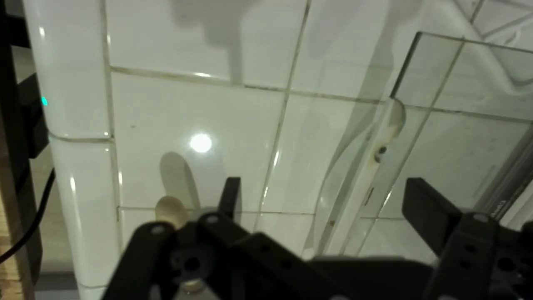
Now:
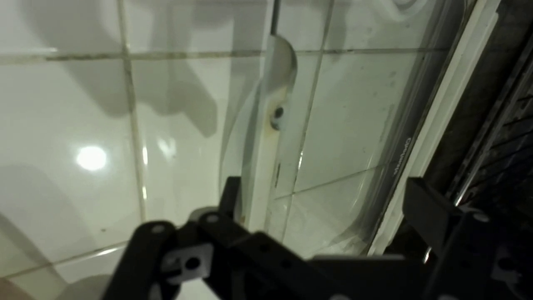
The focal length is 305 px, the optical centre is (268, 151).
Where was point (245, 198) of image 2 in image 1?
[339, 207]
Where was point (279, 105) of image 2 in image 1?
[384, 144]
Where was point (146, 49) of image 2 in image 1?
[301, 88]
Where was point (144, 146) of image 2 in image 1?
[278, 151]
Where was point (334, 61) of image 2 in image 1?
[441, 118]
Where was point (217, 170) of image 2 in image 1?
[322, 180]
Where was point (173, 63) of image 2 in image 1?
[314, 99]
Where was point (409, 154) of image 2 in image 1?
[500, 216]
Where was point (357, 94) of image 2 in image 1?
[457, 149]
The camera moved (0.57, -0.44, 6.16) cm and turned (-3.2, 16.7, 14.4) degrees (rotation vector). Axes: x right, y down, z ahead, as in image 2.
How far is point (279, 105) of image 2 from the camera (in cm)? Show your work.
In image 1: (384, 144)
Lens distortion: small
With the camera's turn undone = (384, 144) rotated by (3.2, -16.7, -14.4) degrees = (284, 112)
Parallax in y = 112 - 105 = 7 px, too small to triangulate
Estimated depth ~ 14.4 cm
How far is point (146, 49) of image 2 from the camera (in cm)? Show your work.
In image 1: (301, 88)
Lens distortion: small
With the camera's turn undone = (301, 88) rotated by (3.2, -16.7, -14.4) degrees = (192, 74)
Parallax in x = 192 - 146 = 46 px
Pixels from centre = 192 - 268 = -76 px
Depth = (focal length * move right - pixels from centre * move ahead) / parallax = (305 * 0.57 - (-76) * 6.16) / 46 = (173.85 - (-468.16)) / 46 = 642.01 / 46 = 14.0 cm
